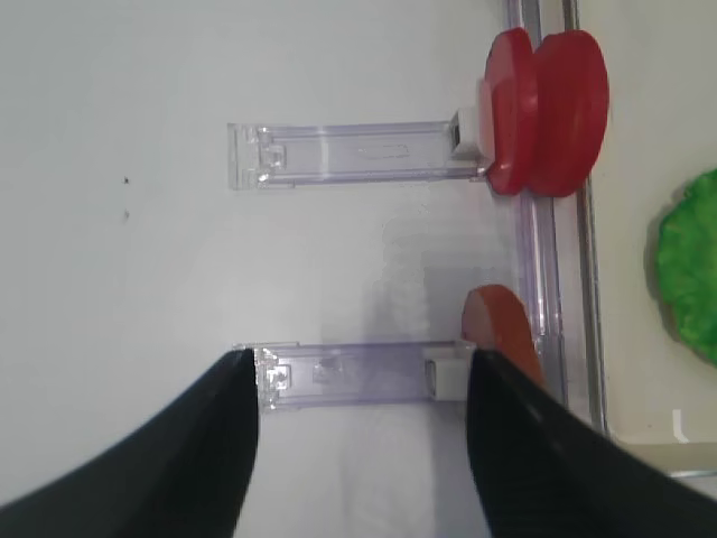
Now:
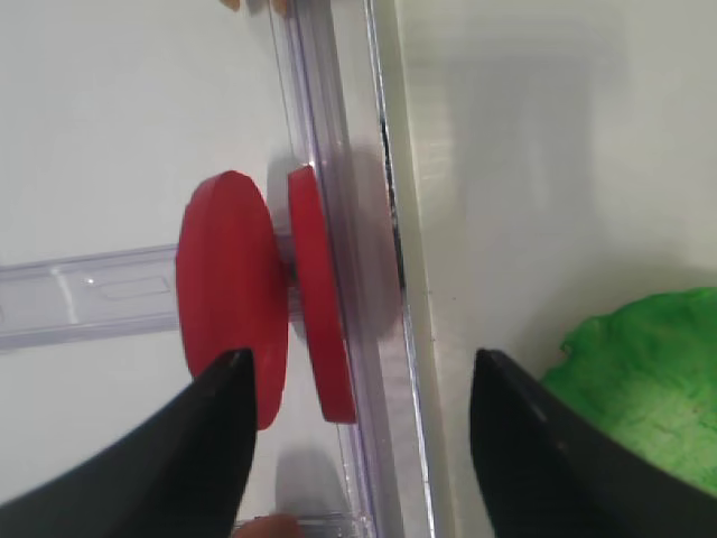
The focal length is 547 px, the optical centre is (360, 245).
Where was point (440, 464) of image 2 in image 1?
[592, 292]
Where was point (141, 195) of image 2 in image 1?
[400, 90]
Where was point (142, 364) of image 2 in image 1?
[381, 206]
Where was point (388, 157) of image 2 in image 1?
hidden
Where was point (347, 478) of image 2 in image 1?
hidden
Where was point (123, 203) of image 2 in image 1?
[387, 94]
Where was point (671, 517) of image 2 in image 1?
on the gripper
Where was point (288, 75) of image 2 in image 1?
[505, 27]
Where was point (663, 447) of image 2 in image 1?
out of view
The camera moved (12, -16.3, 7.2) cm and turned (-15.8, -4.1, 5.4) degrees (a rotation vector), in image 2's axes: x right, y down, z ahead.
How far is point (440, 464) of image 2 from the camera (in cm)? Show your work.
Same point in image 1: (592, 292)
Lens distortion: small
Corrected for the turn = (592, 292) rotated by (15.8, 4.1, -5.4) degrees = (642, 113)
Parallax in y = 113 - 464 = -351 px
Pixels from centre = 113 - 245 = -132 px
Depth = (focal length * move down - pixels from centre * move ahead) / parallax = (547 * (-16.3) - (-132) * 7.2) / (-351) = (-8916.1 - (-950.4)) / (-351) = -7965.7 / (-351) = 22.7 cm
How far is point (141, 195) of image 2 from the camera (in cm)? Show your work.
Same point in image 1: (400, 90)
Lens distortion: small
Corrected for the turn = (400, 90) rotated by (15.8, 4.1, -5.4) degrees = (423, -99)
Parallax in y = -99 - 195 = -294 px
Pixels from centre = -99 - 245 = -344 px
Depth = (focal length * move down - pixels from centre * move ahead) / parallax = (547 * (-16.3) - (-344) * 7.2) / (-294) = (-8916.1 - (-2476.8)) / (-294) = -6439.3 / (-294) = 21.9 cm
